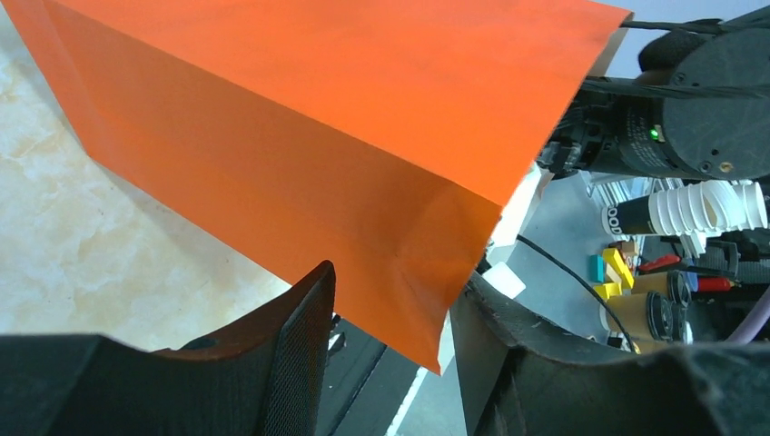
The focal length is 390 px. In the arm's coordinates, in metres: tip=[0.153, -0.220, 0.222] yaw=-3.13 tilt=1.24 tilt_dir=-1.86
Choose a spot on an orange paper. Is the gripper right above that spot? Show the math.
Orange paper: pixel (332, 126)
Going straight down, the gripper lands at: (216, 295)
Error right in the picture ≈ -0.045 m (measured parallel to the ground, though from here the point appears right of the landing spot)
Error up in the picture ≈ 0.034 m
Picture right, in the arm's axes = (cos(yaw), sin(yaw)) = (cos(-3.13), sin(-3.13)) = (-1.000, -0.012)
Picture up, in the arm's axes = (-sin(yaw), cos(yaw)) = (0.012, -1.000)
Move = error right * picture right + error up * picture up = -0.045 * (-1.000, -0.012) + 0.034 * (0.012, -1.000) = (0.045, -0.033) m
Goal = tip + move = (0.153, -0.220) + (0.045, -0.033) = (0.198, -0.253) m
Length of the move = sqrt(0.045^2 + (-0.033)^2) = 0.056 m
Lined up (within 0.02 m)? 0.056 >= 0.02, so no
